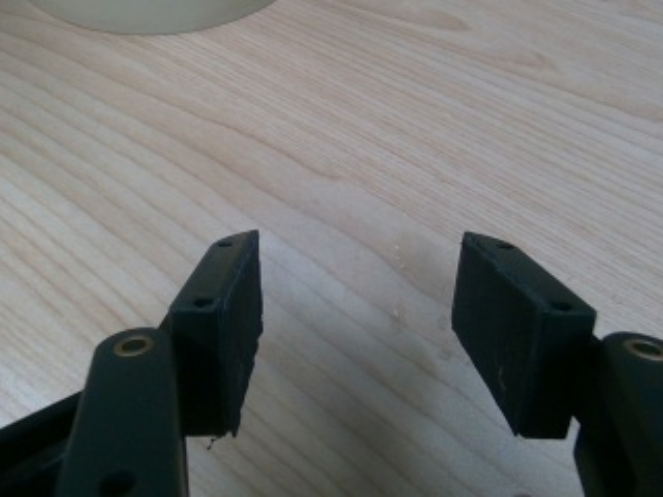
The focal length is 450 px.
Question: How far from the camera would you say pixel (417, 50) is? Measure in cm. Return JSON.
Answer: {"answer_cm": 17.5}

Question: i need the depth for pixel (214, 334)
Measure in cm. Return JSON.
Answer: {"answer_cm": 6.7}

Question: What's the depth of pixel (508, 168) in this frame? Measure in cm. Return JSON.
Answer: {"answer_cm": 15.0}

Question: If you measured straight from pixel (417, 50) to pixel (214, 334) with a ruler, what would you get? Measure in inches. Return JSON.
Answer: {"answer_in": 5.9}

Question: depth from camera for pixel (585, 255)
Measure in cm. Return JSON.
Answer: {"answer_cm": 13.7}

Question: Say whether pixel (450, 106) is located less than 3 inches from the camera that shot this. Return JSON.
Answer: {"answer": false}

